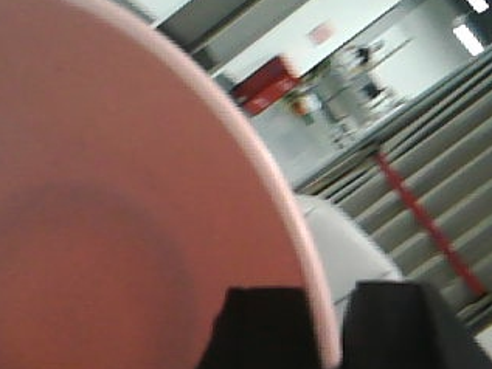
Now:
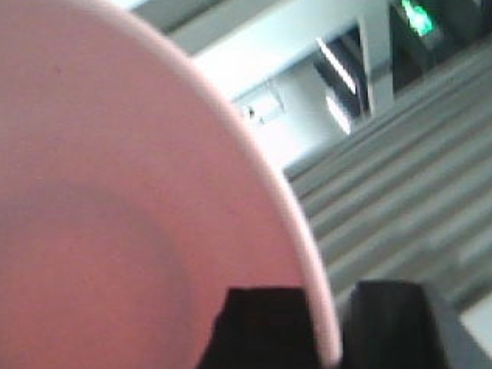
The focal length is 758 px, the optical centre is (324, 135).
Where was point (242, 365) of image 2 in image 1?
on the gripper
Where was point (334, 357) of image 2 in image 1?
on the gripper
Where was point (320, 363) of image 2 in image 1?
on the gripper
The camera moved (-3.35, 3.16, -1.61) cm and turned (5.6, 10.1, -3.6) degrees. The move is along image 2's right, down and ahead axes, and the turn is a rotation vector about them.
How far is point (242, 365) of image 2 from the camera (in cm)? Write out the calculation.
In image 1: it moves with the camera, so can't triangulate
Estimated depth ≈ 10.7 cm
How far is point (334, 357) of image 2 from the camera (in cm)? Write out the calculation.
In image 1: it moves with the camera, so can't triangulate
Estimated depth ≈ 11.3 cm
